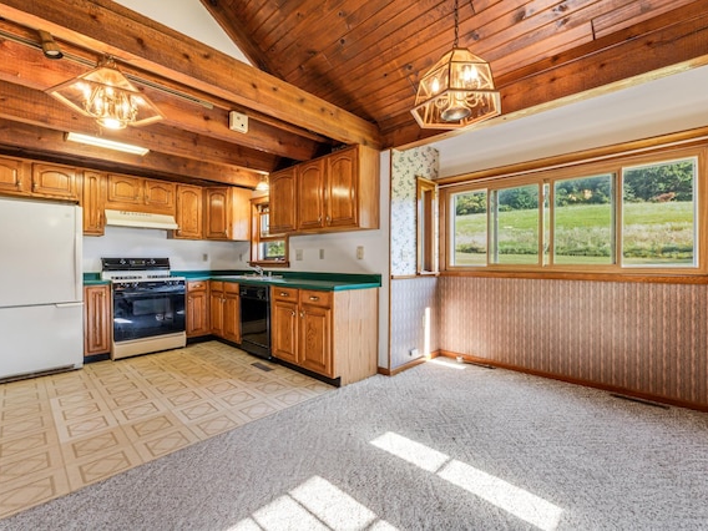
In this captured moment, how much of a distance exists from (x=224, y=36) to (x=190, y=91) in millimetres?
1010

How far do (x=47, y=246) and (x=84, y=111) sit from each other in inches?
87.2

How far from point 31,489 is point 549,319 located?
405cm

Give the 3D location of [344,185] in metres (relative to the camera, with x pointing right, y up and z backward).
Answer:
(-0.10, 0.83, -3.59)

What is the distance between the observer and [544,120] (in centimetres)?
343

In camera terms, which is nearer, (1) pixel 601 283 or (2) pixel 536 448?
(2) pixel 536 448

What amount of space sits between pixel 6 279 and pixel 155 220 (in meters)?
1.61

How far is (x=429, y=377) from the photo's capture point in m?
3.53

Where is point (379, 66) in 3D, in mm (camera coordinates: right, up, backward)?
(214, 1693, -2963)

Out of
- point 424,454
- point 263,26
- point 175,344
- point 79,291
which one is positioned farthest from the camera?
point 175,344

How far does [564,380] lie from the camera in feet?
11.1

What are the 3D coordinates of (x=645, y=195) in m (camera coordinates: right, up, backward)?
(2.54, 0.61, -3.10)

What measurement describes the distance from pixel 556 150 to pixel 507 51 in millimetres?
1310

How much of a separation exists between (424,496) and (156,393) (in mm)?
2458

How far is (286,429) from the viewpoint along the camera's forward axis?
2.41 m

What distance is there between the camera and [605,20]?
2187 mm

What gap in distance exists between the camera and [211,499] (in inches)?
66.8

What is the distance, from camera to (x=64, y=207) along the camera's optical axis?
358cm

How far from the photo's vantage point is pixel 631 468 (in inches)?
78.6

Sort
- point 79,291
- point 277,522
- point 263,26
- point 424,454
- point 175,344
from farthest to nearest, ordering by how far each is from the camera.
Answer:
1. point 175,344
2. point 79,291
3. point 263,26
4. point 424,454
5. point 277,522

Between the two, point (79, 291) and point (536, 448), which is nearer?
point (536, 448)

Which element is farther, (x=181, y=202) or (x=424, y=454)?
(x=181, y=202)

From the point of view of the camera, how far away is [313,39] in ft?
9.80
